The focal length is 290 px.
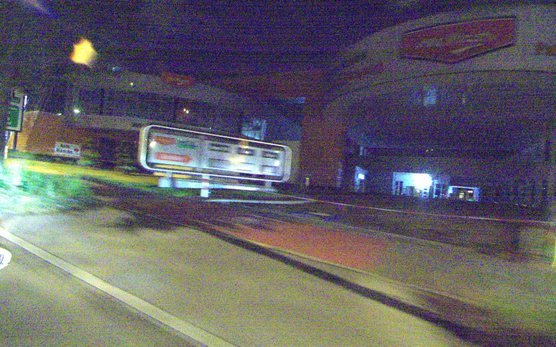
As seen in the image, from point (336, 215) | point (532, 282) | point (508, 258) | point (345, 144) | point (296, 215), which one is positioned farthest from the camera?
point (345, 144)

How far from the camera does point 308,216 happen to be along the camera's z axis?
33.3ft

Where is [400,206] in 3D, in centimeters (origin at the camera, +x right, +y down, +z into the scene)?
(740, 145, 1738)

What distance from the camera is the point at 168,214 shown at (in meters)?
7.78

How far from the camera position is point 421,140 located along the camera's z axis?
50157 mm

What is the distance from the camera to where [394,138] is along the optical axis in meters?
50.8

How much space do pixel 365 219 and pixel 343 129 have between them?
33.3m

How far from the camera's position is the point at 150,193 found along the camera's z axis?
12.1 meters

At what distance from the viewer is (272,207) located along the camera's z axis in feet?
38.2

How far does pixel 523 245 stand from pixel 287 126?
150ft

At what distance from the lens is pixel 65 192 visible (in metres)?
8.74

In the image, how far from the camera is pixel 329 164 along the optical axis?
4224 centimetres

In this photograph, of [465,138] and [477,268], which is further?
[465,138]

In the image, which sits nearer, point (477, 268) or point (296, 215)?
point (477, 268)

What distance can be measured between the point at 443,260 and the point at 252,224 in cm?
450

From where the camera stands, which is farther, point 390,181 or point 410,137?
point 390,181

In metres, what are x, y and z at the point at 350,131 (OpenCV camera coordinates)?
(12.08, -8.11, 48.47)

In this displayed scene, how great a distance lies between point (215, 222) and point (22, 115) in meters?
38.5

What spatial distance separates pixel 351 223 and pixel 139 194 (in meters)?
8.33

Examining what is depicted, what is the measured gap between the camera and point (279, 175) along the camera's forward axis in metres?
17.1

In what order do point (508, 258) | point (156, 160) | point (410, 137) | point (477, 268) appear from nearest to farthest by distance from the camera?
point (477, 268), point (508, 258), point (156, 160), point (410, 137)

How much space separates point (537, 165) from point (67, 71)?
185ft

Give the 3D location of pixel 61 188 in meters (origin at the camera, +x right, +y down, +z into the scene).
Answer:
(-7.03, 0.22, 9.20)
